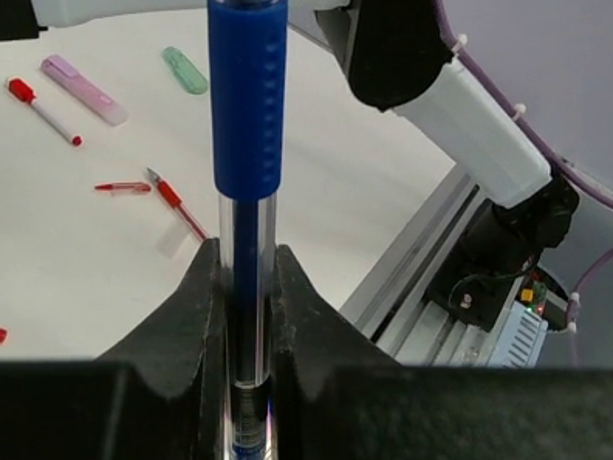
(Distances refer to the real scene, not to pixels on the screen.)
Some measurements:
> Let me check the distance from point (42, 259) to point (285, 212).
About 240 mm.
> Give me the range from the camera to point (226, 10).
About 72 mm.
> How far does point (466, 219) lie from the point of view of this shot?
About 709 mm.
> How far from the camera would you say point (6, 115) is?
About 568 mm.
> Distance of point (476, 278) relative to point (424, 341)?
About 100 mm.
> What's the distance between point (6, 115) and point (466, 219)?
About 509 mm.
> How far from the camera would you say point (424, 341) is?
About 566 mm.
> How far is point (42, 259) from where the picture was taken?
About 478 mm.
